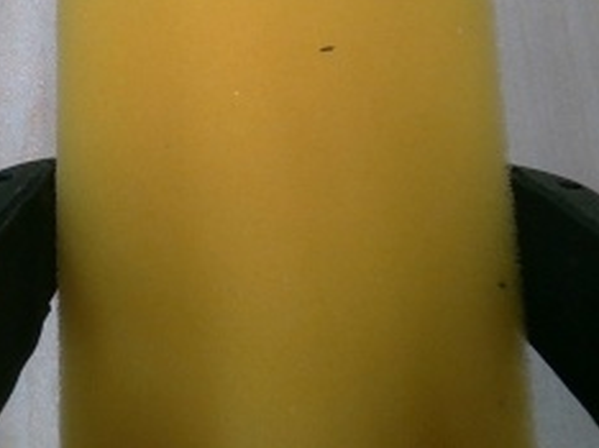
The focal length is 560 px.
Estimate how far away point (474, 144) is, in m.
0.074
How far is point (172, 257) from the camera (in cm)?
7.3
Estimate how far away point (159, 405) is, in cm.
7.1
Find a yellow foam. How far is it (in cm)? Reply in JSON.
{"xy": [285, 244], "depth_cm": 7.2}
